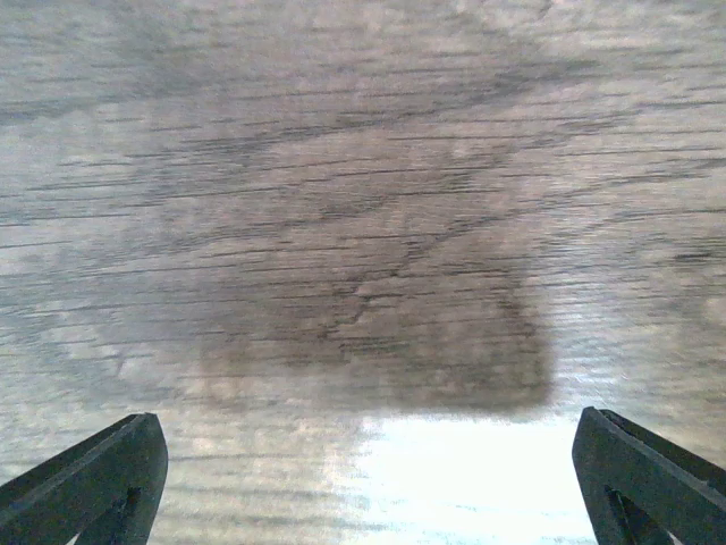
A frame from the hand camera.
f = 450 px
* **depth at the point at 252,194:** 9.9 centimetres
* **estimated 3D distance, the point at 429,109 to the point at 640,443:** 7.4 centimetres
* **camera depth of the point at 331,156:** 9.7 centimetres
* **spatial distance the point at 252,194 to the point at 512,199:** 5.7 centimetres
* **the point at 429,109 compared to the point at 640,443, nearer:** the point at 640,443
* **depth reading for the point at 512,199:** 9.7 centimetres
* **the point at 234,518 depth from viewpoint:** 11.7 centimetres
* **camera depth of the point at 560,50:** 9.1 centimetres
